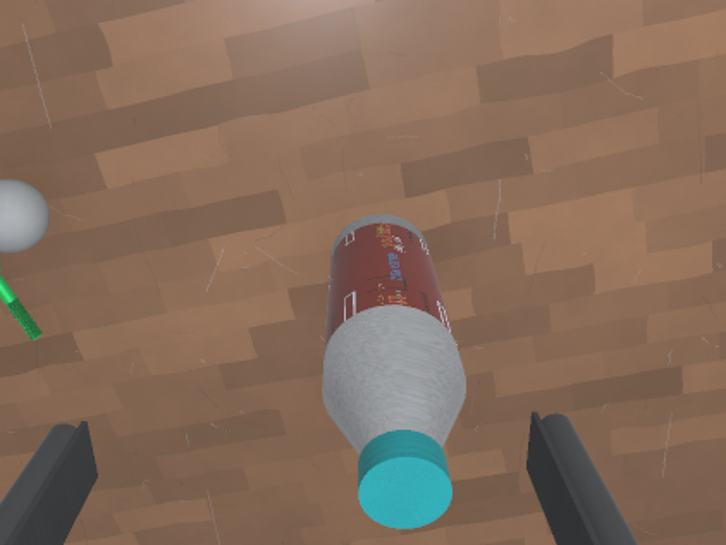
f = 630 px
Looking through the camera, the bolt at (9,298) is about 366 millimeters away.
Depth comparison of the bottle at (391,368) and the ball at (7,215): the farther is the ball.
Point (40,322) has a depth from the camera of 384 millimeters.
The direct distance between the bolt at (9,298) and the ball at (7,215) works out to 73 millimeters.
